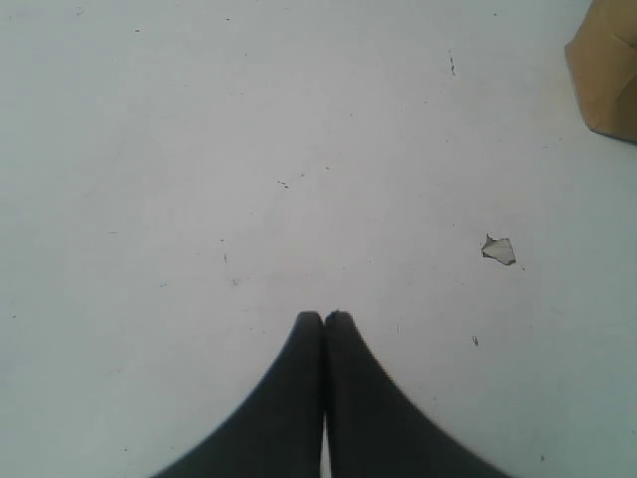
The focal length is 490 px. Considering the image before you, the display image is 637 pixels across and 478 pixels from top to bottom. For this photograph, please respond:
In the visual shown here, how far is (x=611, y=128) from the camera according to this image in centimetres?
38.4

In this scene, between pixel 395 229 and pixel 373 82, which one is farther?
pixel 373 82

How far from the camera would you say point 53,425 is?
0.20m

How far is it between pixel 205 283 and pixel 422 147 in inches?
7.38

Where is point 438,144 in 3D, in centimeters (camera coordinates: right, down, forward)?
(8.9, -5.3, 35.8)

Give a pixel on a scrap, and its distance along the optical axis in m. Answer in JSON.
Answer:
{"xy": [498, 248], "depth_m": 0.298}

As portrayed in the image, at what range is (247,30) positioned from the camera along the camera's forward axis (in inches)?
16.84

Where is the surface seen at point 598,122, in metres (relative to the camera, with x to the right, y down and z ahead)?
(0.220, -0.073, 0.387)

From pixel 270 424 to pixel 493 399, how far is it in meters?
0.19

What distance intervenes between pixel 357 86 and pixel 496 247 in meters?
0.17

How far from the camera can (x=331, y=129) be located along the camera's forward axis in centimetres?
35.2

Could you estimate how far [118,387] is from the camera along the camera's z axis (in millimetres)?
209

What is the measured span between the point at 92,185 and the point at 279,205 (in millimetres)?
108

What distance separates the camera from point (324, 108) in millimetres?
369

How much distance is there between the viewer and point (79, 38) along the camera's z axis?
0.38 m

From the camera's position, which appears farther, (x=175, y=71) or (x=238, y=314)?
(x=175, y=71)

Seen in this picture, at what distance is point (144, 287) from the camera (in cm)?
24.4

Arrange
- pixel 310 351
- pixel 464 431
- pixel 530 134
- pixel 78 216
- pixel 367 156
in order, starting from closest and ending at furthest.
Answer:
pixel 310 351, pixel 464 431, pixel 78 216, pixel 367 156, pixel 530 134
